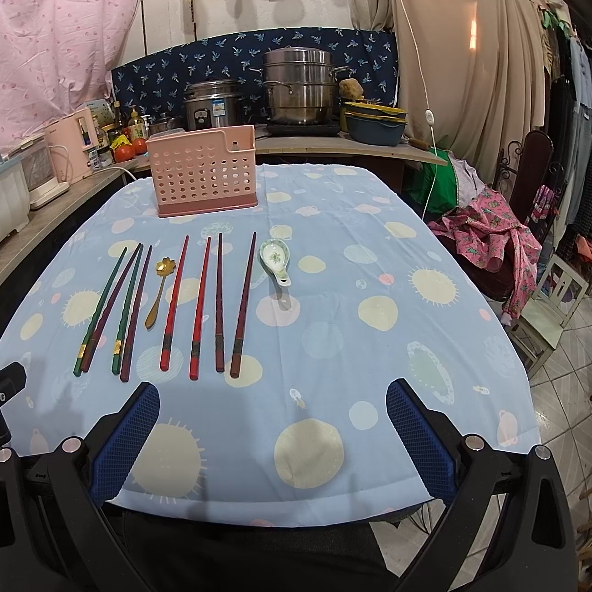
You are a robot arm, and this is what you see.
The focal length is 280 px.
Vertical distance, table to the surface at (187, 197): 29 millimetres
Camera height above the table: 209 millimetres
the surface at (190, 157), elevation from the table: 101 millimetres
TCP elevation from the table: 93 millimetres
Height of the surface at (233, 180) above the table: 48 millimetres
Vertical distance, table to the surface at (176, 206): 15 millimetres
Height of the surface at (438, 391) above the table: 0 millimetres
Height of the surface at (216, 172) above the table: 69 millimetres
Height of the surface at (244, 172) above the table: 61 millimetres
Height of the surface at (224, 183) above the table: 44 millimetres
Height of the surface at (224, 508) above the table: 0 millimetres
